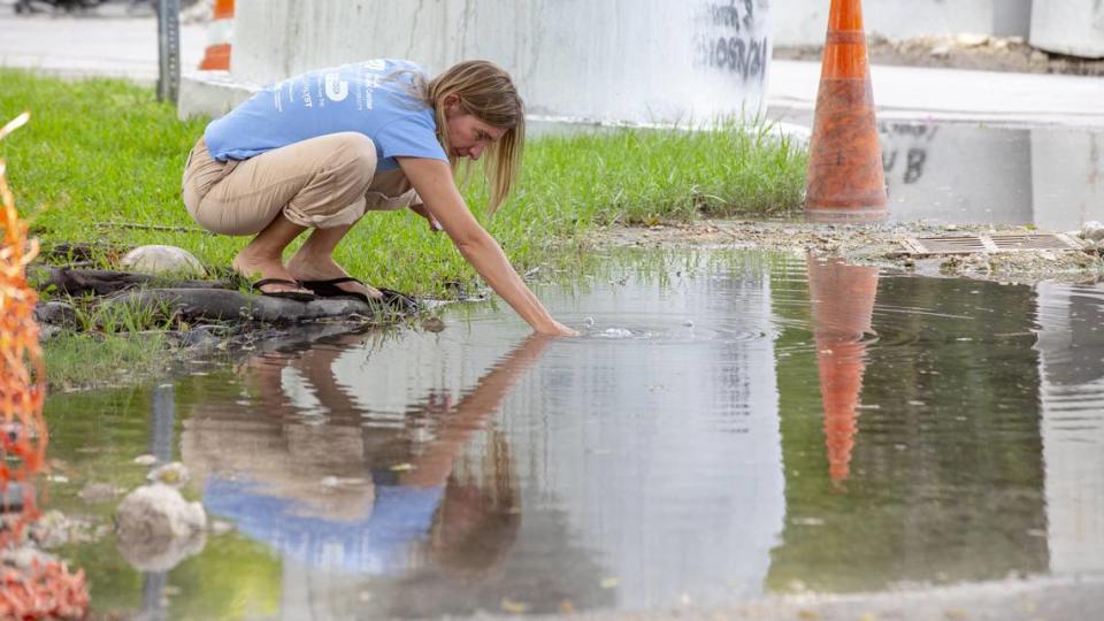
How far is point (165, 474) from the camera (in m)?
7.457
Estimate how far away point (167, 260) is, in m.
12.297
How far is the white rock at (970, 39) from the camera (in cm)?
3784.4
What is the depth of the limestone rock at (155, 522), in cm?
667.6
